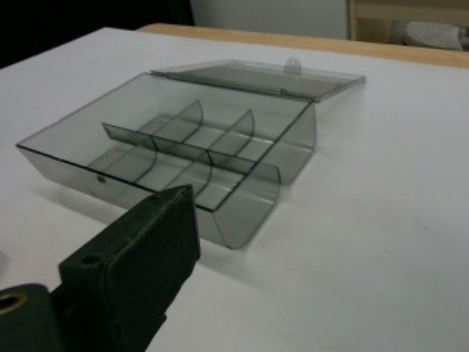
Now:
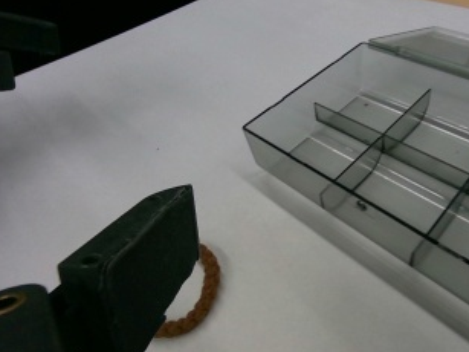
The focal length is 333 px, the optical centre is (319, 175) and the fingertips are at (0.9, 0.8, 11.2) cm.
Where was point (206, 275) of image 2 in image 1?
out of view
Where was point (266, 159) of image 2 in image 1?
[56, 173]
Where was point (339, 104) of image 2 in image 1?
[135, 124]
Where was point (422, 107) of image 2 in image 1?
[196, 115]
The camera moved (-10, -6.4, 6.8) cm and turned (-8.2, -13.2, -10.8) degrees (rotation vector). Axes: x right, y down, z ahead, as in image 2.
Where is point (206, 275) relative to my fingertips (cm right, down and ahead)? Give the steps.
Same point in image 1: out of view, so can't triangulate
Depth ≈ 18.5 cm
Right of the camera = (x − centre x) × depth ÷ focal length = (206 − 319) × 18.5 ÷ 333 = -6.3 cm
Down from the camera = (y − centre y) × depth ÷ focal length = (275 − 175) × 18.5 ÷ 333 = 5.6 cm
Offset = (right, down, depth) − fingertips = (-6.3, 5.6, 18.5) − (0.9, 0.8, 11.2) = (-7.2, 4.8, 7.3) cm
Would the fingertips close on that exact spot? no
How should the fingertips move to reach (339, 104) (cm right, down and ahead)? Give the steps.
Same point in image 1: (135, 124)
Lens distortion: small
With the camera's turn undone = (135, 124) rotated by (8.2, 13.2, 10.8) degrees = (236, 55)
Disparity in x = 236 − 339 = -103 px
Pixels from centre = 236 − 319 = -83 px
Depth = (focal length × move right − pixels from centre × move ahead) ÷ disparity = (333 × (-10) − (-83) × 6.8) ÷ (-103) = (-3330 − (-564.4)) ÷ (-103) = -2765.6 ÷ (-103) = 26.9 cm
Right of the camera = (x − centre x) × depth ÷ focal length = (339 − 319) × 26.9 ÷ 333 = 1.6 cm
Down from the camera = (y − centre y) × depth ÷ focal length = (104 − 175) × 26.9 ÷ 333 = -5.7 cm
Offset = (right, down, depth) − fingertips = (1.6, -5.7, 26.9) − (0.9, 0.8, 11.2) = (0.7, -6.5, 15.7) cm
Would the fingertips close on that exact spot? no
